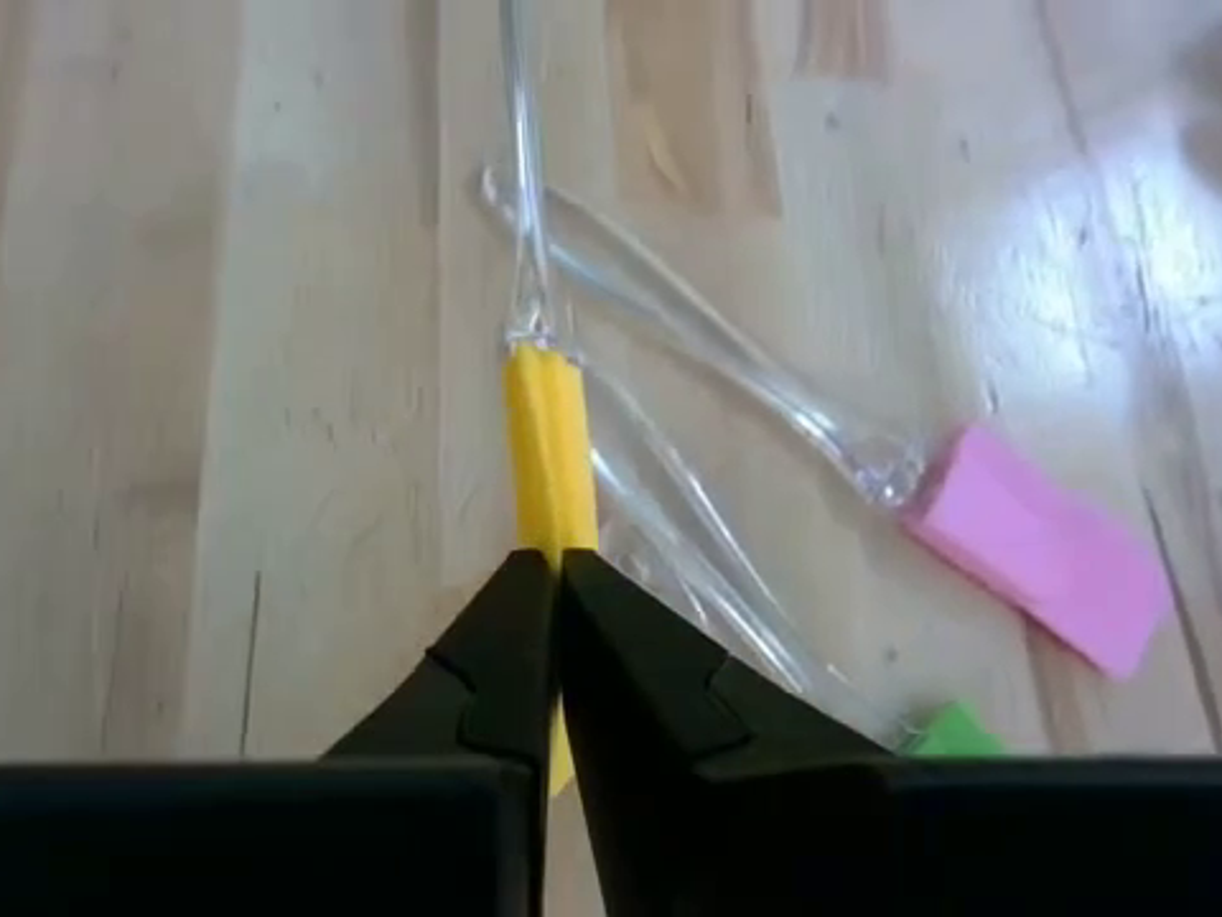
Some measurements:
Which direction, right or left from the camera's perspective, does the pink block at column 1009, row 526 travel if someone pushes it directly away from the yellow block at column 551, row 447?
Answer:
right
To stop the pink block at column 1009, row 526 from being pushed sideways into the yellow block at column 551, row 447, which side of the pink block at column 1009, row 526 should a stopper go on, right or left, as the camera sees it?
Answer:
left
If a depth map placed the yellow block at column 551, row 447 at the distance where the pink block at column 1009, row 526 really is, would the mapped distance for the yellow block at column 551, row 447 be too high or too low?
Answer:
too high
